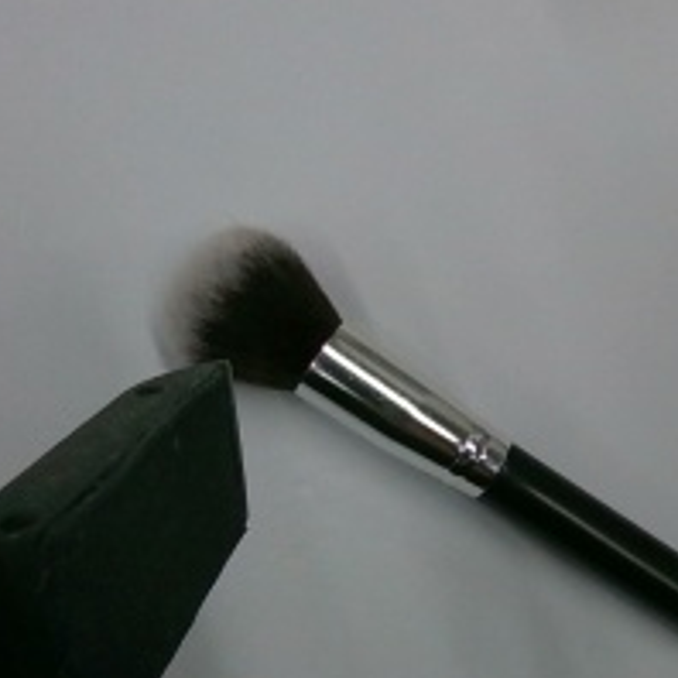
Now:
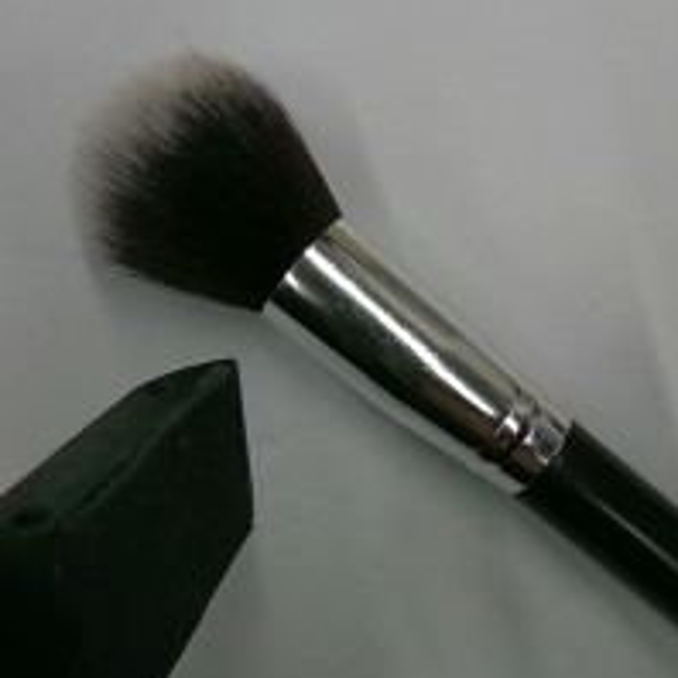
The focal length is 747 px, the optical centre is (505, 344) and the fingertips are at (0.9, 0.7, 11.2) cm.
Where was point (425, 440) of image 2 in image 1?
[411, 466]
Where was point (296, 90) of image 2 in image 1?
[304, 245]
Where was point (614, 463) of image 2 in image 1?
[544, 470]
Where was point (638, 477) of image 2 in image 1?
[562, 476]
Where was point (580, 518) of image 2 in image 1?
[526, 508]
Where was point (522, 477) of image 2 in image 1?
[482, 483]
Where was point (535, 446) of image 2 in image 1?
[488, 460]
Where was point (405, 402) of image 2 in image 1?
[396, 439]
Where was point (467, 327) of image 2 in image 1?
[434, 387]
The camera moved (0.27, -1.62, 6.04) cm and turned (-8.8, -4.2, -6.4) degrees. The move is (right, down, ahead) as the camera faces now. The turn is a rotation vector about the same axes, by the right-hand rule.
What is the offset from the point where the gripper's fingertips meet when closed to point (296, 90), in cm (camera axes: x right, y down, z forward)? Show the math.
In image 1: (304, 245)
Lens distortion: small
With the camera's turn undone = (304, 245) rotated by (8.8, 4.2, 6.4) degrees = (375, 108)
Shift in x = 375 - 296 = 79 px
Pixels from centre = 375 - 505 = -130 px
Depth = (focal length · move right - pixels from centre · move ahead) / shift = (747 · 0.27 - (-130) · 6.04) / 79 = (201.69 - (-785.2)) / 79 = 986.89 / 79 = 12.5 cm
Right of the camera = (x - centre x) · depth / focal length = (296 - 505) · 12.5 / 747 = -3.5 cm
Down from the camera = (y - centre y) · depth / focal length = (90 - 344) · 12.5 / 747 = -4.3 cm
From the fingertips = (right, down, depth) - fingertips = (-3.5, -4.3, 12.5) - (0.9, 0.7, 11.2) = (-4.4, -5.0, 1.3) cm
Between the fingers? no
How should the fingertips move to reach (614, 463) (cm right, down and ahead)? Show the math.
In image 1: (544, 470)
Lens distortion: small
With the camera's turn undone = (544, 470) rotated by (8.8, 4.2, 6.4) degrees = (590, 361)
Shift in y = 361 - 463 = -102 px
Pixels from centre = 361 - 344 = 17 px
Depth = (focal length · move down - pixels from centre · move ahead) / shift = (747 · (-1.62) - 17 · 6.04) / (-102) = (-1210.14 - 102.68) / (-102) = -1312.82 / (-102) = 12.9 cm
Right of the camera = (x - centre x) · depth / focal length = (614 - 505) · 12.9 / 747 = 1.9 cm
Down from the camera = (y - centre y) · depth / focal length = (463 - 344) · 12.9 / 747 = 2.1 cm
From the fingertips = (right, down, depth) - fingertips = (1.9, 2.1, 12.9) - (0.9, 0.7, 11.2) = (1.0, 1.4, 1.7) cm
Between the fingers? maybe
